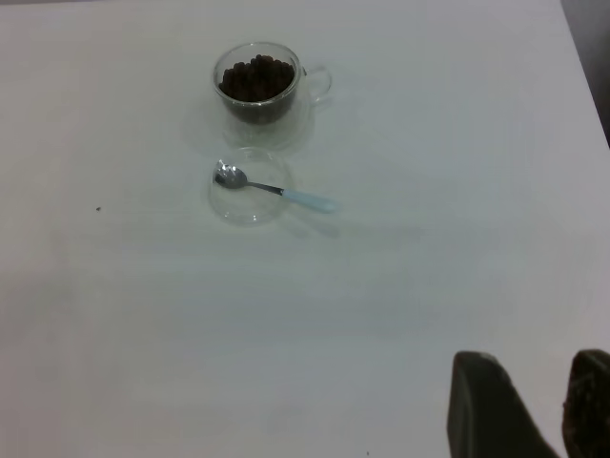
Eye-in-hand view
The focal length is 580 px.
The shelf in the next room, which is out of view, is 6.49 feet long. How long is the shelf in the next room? The shelf in the next room is 6.49 feet long.
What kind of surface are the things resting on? They are resting on a plain, pale, smooth surface that looks like a tabletop.
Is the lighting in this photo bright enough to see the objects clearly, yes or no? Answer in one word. Yes
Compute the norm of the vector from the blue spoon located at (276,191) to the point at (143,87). 21.8 centimetres.
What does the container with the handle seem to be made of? It seems to be made of clear glass or clear plastic.
